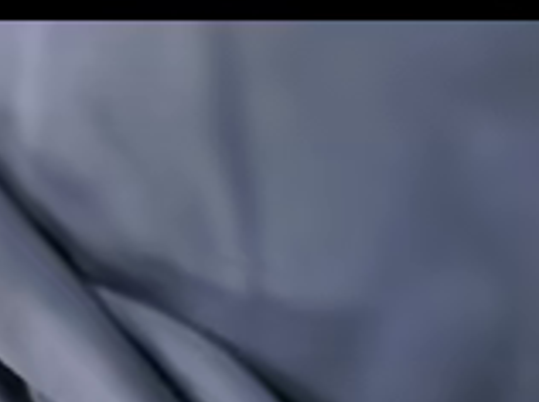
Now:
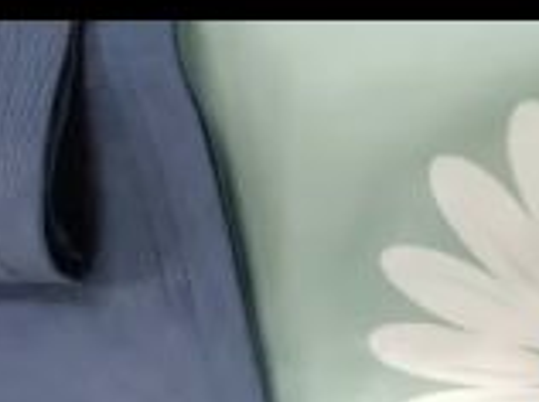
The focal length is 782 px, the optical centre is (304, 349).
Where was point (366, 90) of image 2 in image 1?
out of view
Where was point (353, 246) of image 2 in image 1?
out of view
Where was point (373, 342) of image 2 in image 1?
out of view
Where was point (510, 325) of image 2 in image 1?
out of view
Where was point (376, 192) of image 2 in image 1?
out of view
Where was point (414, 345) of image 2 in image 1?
out of view
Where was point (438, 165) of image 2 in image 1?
out of view
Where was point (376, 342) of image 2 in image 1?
out of view
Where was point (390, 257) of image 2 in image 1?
out of view
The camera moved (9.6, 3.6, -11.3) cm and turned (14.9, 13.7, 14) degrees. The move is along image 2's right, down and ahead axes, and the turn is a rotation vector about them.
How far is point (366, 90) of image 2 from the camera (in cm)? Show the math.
In image 1: out of view, so can't triangulate
Depth by eye ≈ 17.3 cm
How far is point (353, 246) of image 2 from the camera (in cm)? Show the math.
In image 1: out of view, so can't triangulate
Depth by eye ≈ 19.0 cm
